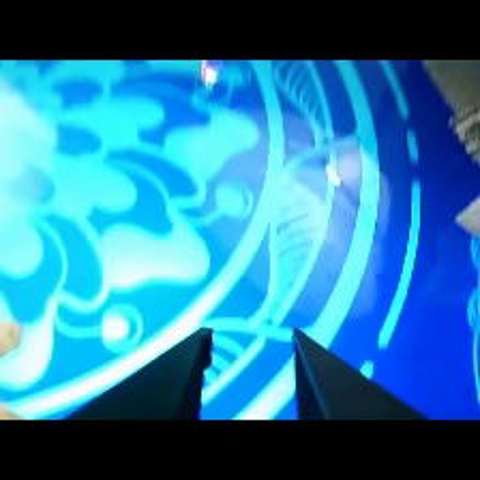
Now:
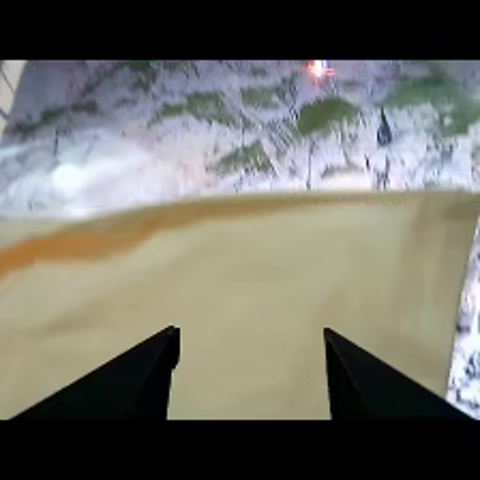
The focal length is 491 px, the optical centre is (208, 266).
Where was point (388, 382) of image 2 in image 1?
on the gripper
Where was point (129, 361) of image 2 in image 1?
on the gripper
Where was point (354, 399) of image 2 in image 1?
on the gripper
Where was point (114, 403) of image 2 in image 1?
on the gripper
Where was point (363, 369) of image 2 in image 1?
on the gripper
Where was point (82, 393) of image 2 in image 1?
on the gripper
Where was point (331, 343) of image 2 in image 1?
on the gripper
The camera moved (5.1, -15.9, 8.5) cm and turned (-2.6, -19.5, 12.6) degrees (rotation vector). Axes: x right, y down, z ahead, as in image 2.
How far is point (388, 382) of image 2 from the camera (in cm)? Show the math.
Match in image 1: it moves with the camera, so can't triangulate
Estimated depth ≈ 12.3 cm
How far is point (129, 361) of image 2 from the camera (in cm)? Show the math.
Match in image 1: it moves with the camera, so can't triangulate
Estimated depth ≈ 13.7 cm
